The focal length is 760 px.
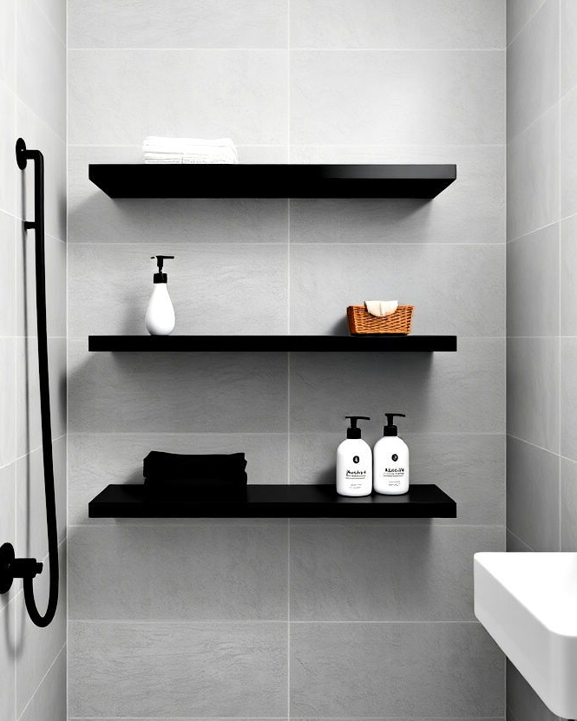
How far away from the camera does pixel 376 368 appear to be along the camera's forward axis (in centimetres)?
206

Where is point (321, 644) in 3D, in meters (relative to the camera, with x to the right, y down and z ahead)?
(0.09, 0.77, 2.04)

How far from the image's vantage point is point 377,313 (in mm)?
1891

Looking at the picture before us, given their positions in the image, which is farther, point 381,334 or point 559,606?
point 381,334

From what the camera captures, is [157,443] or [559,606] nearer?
[559,606]

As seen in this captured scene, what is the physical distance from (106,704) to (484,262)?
1.57m

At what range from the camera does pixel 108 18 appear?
205 centimetres

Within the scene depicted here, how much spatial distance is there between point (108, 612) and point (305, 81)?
5.00ft

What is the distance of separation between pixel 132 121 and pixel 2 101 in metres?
0.57

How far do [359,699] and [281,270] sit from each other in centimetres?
118

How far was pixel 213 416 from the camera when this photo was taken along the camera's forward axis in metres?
2.05

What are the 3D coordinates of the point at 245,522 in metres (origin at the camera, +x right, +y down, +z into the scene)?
(-0.12, 0.44, 2.05)

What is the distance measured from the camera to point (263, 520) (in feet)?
6.70

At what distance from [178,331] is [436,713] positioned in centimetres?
126

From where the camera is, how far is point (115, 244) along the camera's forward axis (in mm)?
2051

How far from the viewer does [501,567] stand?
4.71ft

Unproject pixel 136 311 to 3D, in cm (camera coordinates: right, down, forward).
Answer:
(-41, -13, 206)

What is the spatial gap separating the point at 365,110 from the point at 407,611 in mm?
1359

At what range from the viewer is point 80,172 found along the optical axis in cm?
205

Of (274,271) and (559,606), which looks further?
(274,271)

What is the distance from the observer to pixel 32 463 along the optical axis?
5.65ft
